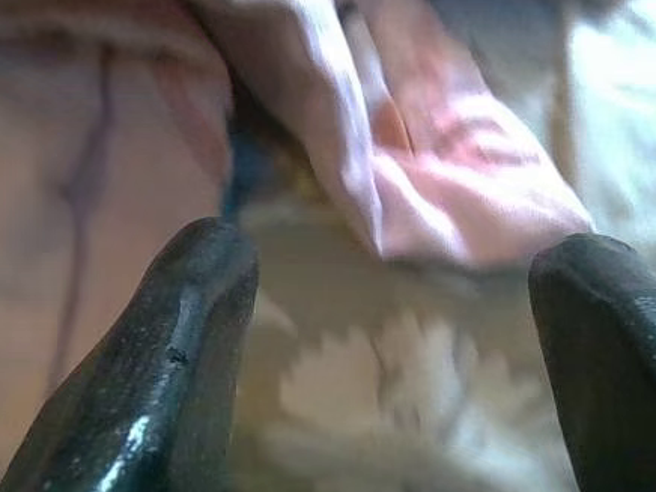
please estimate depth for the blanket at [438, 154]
Somewhere near 8.1 in.
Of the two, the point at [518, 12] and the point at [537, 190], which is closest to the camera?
The point at [537, 190], by the look of it.
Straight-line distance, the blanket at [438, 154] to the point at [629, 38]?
The distance is about 5.1 in.
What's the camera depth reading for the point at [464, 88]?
Somewhere near 8.9 in.
